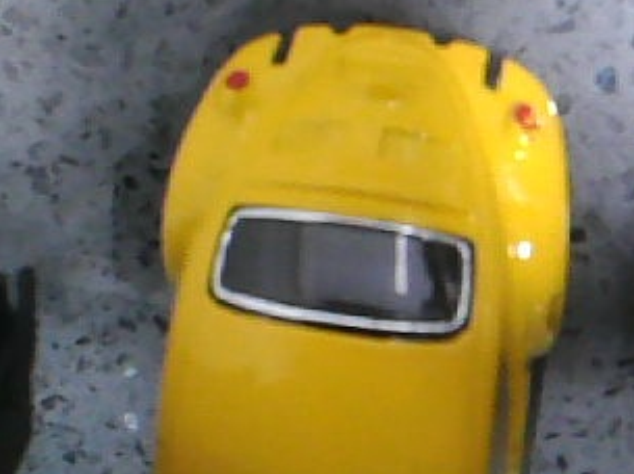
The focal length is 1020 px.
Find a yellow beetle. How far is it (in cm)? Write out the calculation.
Location: (366, 211)
Endpoints: (168, 332), (544, 348)
Apparent size = sqrt((544 - 168)**2 + (348 - 332)**2) = 376 px
True size ~ 4.0 cm
Distance = focal length * true size / apparent size = 1020 * 4.0 / 376 = 10.9 cm
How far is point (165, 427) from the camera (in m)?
0.10
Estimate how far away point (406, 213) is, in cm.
10.0
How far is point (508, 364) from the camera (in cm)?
10.5
